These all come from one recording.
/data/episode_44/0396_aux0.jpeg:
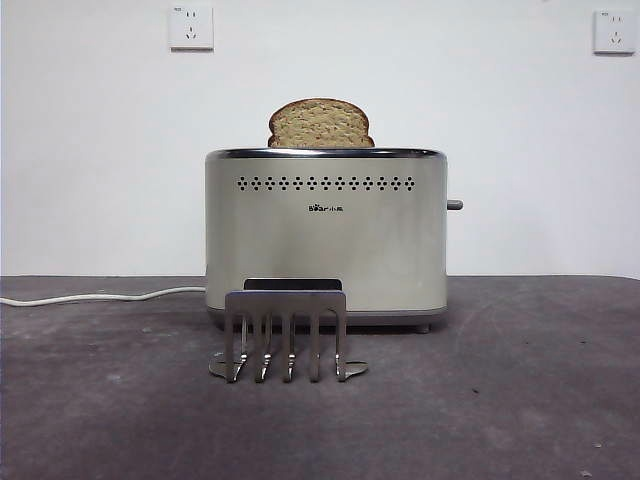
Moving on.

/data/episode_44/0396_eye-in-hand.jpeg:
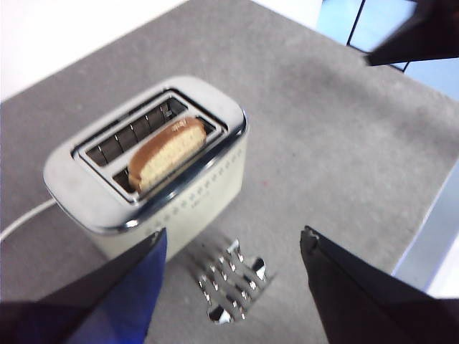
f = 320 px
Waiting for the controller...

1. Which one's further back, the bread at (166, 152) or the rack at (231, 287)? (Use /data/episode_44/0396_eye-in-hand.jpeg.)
rack
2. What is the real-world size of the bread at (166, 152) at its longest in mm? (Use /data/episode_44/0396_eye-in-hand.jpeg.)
105
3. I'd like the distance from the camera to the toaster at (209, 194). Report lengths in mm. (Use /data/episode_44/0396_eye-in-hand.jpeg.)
446
